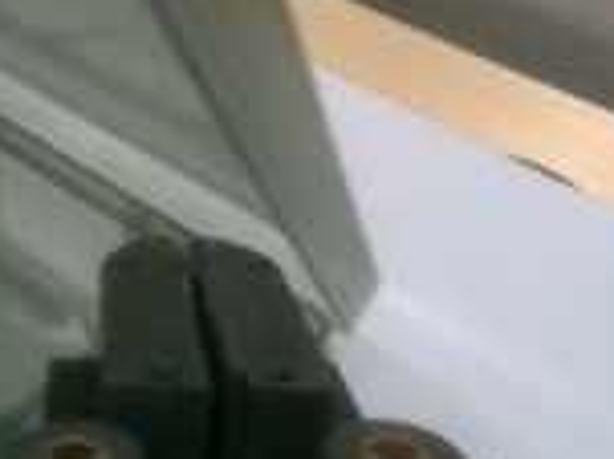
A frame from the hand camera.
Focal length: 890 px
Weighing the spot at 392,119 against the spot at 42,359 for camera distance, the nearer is the spot at 42,359.
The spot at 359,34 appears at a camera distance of 40.4 cm.
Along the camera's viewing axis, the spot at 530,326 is 25.3 cm out.
